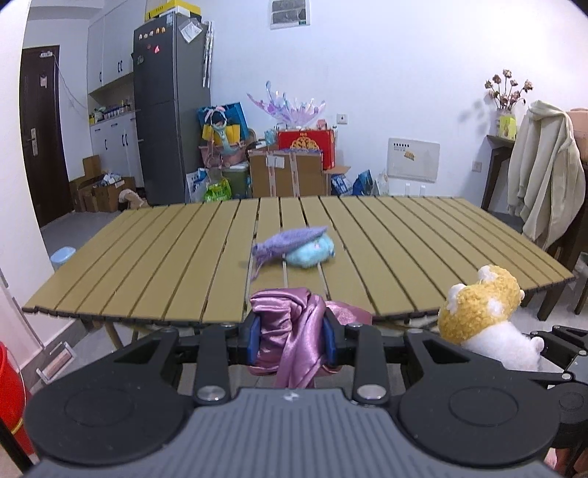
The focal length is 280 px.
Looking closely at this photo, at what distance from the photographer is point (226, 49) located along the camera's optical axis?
2.038m

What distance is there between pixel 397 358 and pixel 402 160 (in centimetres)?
227.1

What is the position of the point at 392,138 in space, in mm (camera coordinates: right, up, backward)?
(806, 869, -2009)

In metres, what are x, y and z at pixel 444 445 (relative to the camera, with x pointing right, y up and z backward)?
(0.029, -0.039, -0.037)

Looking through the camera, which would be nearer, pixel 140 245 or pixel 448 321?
pixel 448 321

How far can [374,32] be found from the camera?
1658 mm

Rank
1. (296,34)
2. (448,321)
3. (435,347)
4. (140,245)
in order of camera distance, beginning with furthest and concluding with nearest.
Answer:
(296,34)
(140,245)
(448,321)
(435,347)

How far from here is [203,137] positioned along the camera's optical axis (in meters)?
2.162

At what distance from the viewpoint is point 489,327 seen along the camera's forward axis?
0.167m

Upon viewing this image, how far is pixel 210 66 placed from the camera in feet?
6.978

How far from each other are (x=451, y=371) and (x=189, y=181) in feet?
7.634

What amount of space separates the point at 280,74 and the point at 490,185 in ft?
6.613

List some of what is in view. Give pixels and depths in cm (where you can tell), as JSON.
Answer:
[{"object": "purple pouch", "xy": [290, 238], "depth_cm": 47.9}, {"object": "pink satin scrunchie", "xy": [290, 330], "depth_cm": 13.7}, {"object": "fridge", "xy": [169, 110], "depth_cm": 190.7}, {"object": "slatted table", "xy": [404, 235], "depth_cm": 57.2}, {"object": "light blue plush", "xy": [312, 254], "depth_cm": 45.5}, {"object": "coat", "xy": [544, 172]}]

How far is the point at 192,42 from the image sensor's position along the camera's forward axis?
1817mm

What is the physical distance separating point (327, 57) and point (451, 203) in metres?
1.789

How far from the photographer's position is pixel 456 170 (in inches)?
76.62

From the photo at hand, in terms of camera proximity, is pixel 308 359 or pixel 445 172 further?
pixel 445 172

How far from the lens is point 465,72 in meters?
1.561
